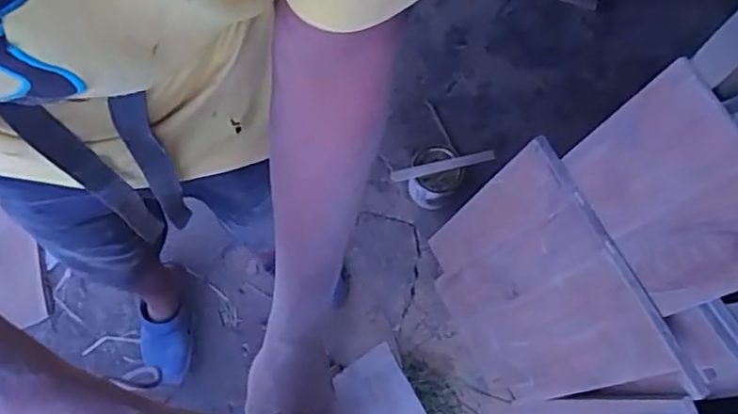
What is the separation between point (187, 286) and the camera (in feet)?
4.155

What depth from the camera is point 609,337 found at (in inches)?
32.21

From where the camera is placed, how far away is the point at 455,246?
3.585ft

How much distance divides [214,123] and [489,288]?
0.648 meters

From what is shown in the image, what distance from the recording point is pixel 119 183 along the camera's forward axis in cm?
50.6

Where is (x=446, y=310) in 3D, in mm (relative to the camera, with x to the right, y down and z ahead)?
(153, 206, 1190)

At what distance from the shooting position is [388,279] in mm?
1226

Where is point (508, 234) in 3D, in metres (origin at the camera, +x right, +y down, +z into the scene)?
(0.221, 0.044, 0.952)

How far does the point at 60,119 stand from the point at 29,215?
255mm

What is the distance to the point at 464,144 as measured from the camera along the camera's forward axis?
127.7 cm

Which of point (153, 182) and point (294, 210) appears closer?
point (294, 210)

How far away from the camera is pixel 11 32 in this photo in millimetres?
270

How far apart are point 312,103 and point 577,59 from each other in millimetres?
1104

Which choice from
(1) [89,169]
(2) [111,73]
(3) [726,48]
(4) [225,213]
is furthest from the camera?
(4) [225,213]

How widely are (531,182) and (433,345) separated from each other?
18.08 inches

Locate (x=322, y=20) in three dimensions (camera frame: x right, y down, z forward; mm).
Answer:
(-27, -107, 344)

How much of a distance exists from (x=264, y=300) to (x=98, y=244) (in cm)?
61.3

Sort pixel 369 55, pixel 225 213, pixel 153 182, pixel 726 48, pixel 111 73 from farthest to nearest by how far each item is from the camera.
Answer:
pixel 225 213 → pixel 726 48 → pixel 153 182 → pixel 369 55 → pixel 111 73

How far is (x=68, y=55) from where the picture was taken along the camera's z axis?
306mm

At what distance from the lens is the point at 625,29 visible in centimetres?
132.1

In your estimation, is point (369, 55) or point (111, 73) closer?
point (111, 73)

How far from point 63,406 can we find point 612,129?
0.686 metres

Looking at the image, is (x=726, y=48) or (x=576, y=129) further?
(x=576, y=129)
